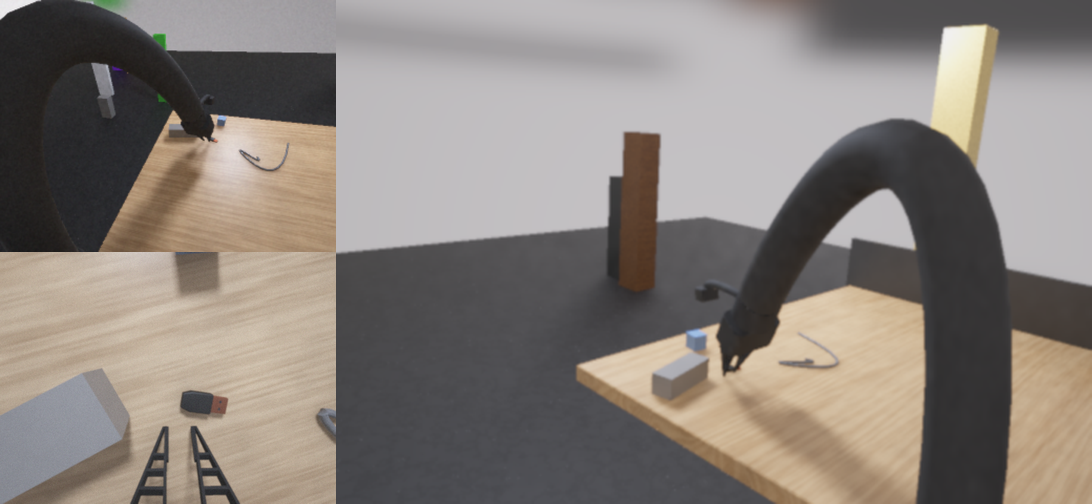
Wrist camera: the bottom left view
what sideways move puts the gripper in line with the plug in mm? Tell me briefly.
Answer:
From here, 17 mm right.
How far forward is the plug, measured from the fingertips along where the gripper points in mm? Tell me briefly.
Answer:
Looks like 8 mm.
